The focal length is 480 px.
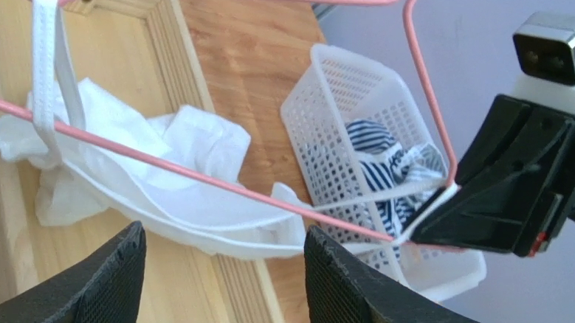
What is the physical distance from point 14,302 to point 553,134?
331 millimetres

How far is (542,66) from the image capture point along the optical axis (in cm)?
35.2

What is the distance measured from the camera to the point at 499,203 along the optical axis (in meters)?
0.345

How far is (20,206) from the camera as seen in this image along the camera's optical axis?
309 millimetres

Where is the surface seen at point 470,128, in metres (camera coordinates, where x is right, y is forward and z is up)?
(0.293, 0.824, 0.053)

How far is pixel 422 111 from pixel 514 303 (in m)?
0.338

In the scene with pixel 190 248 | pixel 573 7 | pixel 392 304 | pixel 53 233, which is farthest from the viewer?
pixel 573 7

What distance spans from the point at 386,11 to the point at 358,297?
88.2 centimetres

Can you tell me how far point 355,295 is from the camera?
95mm

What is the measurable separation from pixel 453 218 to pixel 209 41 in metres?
0.436

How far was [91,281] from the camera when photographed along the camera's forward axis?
9.3cm

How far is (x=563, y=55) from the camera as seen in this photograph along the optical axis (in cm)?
33.2

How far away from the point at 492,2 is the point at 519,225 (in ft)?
1.849

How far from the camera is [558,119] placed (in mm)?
329

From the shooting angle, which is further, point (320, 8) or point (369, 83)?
point (320, 8)

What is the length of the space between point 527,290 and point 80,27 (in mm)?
723

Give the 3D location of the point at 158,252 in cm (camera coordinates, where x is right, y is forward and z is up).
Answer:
(-12.1, 43.2, -8.5)

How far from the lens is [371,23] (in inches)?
36.40

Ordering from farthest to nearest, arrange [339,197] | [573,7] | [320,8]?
[320,8], [573,7], [339,197]

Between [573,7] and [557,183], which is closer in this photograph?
[557,183]

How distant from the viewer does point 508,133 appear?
0.351 metres

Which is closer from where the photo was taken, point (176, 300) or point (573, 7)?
point (176, 300)

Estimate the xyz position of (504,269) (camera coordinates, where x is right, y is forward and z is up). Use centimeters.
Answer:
(33.2, 78.2, -16.8)
